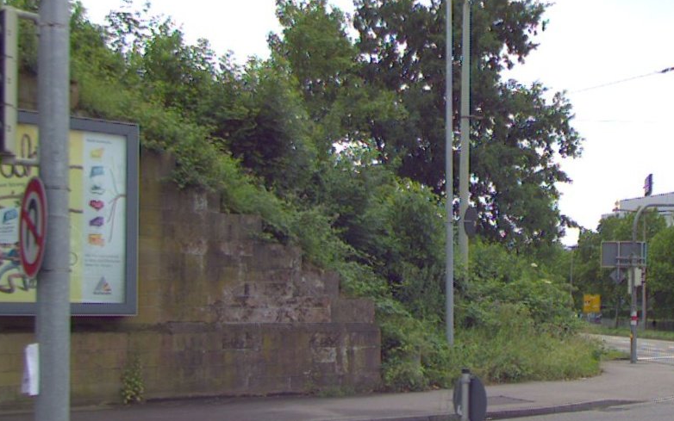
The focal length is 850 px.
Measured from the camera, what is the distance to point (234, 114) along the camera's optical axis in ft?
57.7

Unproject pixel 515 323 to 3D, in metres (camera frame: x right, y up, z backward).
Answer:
(4.13, -2.47, -19.11)

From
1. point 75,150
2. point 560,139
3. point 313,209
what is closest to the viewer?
point 75,150

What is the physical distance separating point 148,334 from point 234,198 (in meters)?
2.64

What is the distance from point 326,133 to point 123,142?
1004 centimetres

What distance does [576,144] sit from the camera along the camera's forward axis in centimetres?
4823

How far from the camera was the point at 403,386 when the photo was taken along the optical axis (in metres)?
15.1

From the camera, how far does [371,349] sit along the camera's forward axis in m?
15.4

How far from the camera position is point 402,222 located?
19.7m

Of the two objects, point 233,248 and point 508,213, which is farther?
point 508,213

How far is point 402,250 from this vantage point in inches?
841

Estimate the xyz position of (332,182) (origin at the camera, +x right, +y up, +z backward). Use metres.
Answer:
(-0.08, 0.56, -18.82)

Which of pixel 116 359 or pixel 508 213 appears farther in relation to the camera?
pixel 508 213

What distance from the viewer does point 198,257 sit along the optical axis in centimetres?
1395

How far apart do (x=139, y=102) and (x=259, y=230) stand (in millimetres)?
2742

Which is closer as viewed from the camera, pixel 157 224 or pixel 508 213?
pixel 157 224

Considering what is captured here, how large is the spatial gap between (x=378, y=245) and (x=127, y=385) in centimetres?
738

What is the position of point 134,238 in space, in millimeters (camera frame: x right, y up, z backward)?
(-3110, -450, -13409)

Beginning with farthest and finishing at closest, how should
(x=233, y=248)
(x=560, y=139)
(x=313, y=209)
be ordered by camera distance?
(x=560, y=139) > (x=313, y=209) > (x=233, y=248)

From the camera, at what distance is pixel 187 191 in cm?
1397

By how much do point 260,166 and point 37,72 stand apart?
12439 millimetres

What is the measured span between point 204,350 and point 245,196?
8.94 feet

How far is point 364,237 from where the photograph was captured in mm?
19306
